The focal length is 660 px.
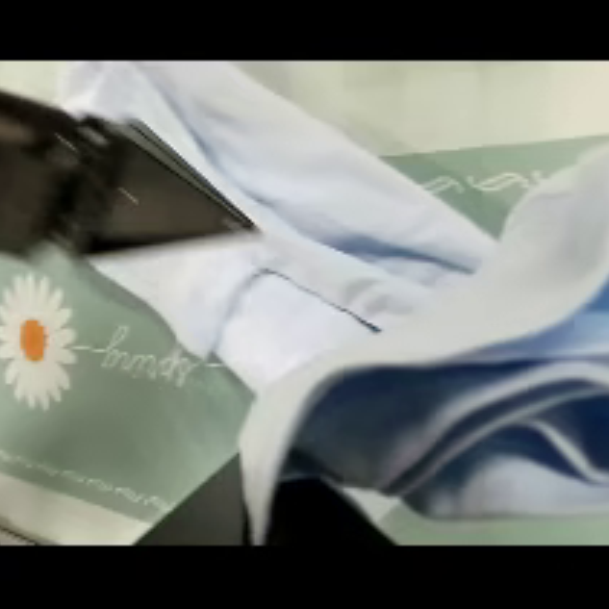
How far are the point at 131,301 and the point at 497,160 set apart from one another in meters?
0.297

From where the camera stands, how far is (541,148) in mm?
359

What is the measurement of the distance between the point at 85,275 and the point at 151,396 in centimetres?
12.4

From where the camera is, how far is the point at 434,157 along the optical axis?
39.3cm

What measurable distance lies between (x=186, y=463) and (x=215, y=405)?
0.187ft

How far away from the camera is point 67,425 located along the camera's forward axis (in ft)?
1.886

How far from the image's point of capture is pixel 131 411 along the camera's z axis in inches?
20.85

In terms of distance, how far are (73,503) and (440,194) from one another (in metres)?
0.416

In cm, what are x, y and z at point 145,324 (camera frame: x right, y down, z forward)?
(-12.6, 1.6, 51.7)

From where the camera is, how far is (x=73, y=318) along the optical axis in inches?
22.19

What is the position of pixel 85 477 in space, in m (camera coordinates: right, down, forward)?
(-0.193, 0.152, 0.564)

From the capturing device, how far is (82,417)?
564 millimetres

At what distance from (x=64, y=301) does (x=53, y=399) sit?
0.092m

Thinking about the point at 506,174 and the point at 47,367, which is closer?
the point at 506,174

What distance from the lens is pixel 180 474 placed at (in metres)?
0.500

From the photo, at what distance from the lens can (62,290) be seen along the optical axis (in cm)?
57.0

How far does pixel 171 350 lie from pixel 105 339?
7.8cm

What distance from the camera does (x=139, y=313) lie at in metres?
0.520

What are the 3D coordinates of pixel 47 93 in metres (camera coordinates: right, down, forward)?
(-0.223, -0.183, 0.572)

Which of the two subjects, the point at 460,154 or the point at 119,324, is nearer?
the point at 460,154
